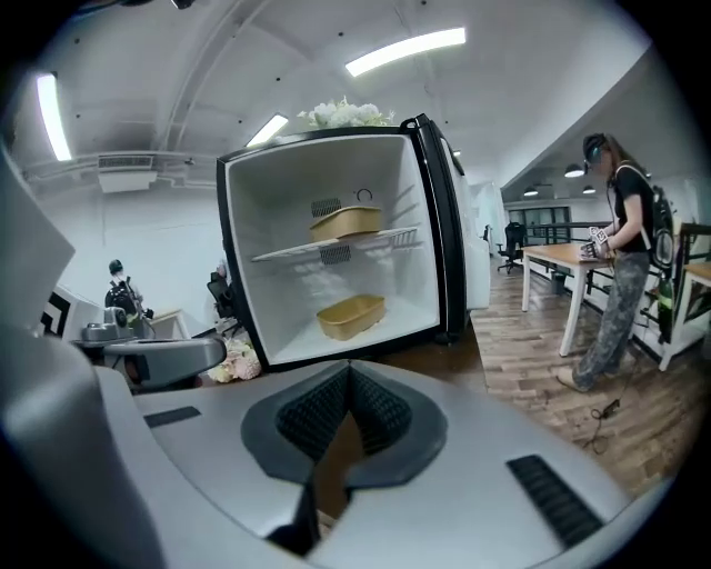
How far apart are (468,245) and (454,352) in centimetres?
22.7

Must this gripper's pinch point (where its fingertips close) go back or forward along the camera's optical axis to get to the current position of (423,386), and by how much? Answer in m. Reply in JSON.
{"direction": "back", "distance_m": 0.035}

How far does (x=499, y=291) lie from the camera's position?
2.209 metres

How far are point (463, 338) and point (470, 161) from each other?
5.020 m

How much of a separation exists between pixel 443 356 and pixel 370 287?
0.296 meters

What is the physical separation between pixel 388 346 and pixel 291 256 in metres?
0.371

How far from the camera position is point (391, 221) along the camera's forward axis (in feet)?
1.543

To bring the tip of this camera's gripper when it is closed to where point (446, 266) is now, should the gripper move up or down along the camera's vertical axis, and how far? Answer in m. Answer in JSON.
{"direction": "up", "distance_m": 0.080}

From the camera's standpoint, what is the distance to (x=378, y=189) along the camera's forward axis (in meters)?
0.487

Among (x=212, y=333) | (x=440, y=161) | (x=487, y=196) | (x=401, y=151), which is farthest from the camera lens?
(x=487, y=196)

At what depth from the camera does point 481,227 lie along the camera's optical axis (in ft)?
12.614

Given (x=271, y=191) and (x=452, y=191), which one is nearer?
(x=452, y=191)

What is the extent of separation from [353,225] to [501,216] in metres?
4.803

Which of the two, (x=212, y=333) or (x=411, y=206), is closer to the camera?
(x=411, y=206)

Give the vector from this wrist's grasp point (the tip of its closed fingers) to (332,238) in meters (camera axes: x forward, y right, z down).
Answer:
(0.227, -0.035, -0.136)

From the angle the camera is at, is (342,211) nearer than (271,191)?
Yes

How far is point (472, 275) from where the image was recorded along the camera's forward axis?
0.301 metres

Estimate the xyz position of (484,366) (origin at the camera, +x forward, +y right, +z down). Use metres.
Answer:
(1.026, 1.026, 0.678)

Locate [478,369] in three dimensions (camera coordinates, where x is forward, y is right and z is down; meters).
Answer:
(0.247, 0.231, 0.167)

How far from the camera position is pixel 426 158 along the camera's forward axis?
279mm

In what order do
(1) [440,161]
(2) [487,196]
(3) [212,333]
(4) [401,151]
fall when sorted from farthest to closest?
(2) [487,196]
(3) [212,333]
(4) [401,151]
(1) [440,161]

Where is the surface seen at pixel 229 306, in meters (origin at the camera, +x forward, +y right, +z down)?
(2.533, -2.165, 0.470)

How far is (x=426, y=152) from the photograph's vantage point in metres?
0.271

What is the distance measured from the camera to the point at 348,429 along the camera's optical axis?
198 millimetres

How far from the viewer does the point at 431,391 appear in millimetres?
66

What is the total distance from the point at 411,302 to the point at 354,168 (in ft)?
1.265

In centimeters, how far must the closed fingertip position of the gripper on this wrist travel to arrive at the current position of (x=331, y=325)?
24.7
